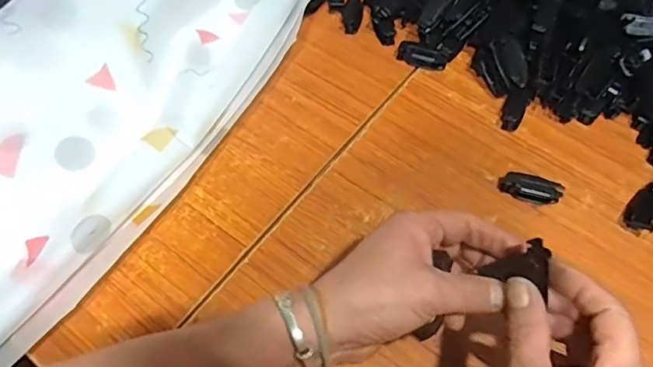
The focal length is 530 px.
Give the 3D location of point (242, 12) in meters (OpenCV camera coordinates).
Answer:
(-0.088, -0.179, 0.554)

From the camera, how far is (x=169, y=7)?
0.49m

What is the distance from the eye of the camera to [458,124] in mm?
494

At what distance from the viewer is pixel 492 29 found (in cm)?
50.5

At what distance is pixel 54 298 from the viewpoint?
401 millimetres

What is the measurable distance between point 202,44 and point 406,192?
24.5 cm

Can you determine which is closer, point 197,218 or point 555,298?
point 555,298

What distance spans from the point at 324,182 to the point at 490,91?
191 mm

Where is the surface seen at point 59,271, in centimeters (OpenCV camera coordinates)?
(-19.6, 6.5, 38.8)

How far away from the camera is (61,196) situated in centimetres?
43.0

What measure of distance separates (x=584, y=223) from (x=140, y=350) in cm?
35.7

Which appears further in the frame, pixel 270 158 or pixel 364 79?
pixel 364 79

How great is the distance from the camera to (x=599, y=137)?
19.40 inches

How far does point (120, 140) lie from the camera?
0.47m

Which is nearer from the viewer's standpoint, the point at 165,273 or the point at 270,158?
the point at 165,273

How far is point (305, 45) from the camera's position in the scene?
540 millimetres

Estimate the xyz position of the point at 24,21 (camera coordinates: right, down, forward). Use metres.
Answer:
(-0.257, -0.138, 0.449)

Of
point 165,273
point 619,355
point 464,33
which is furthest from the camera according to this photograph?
point 464,33

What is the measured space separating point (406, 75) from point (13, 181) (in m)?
0.36

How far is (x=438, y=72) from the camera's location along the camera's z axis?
52.3 centimetres

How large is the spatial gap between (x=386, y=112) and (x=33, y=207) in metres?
0.31

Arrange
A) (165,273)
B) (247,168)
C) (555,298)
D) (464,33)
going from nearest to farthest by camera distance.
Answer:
(555,298), (165,273), (247,168), (464,33)

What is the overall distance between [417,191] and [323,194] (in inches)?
3.20
